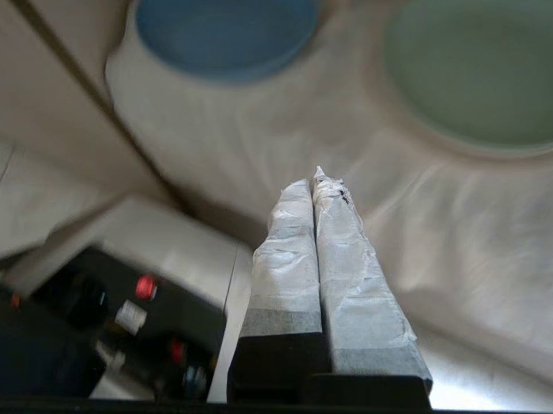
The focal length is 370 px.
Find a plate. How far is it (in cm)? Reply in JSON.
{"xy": [224, 34], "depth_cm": 40.6}
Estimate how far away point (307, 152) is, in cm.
36.0
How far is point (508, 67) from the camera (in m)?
0.335
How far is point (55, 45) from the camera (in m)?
0.372
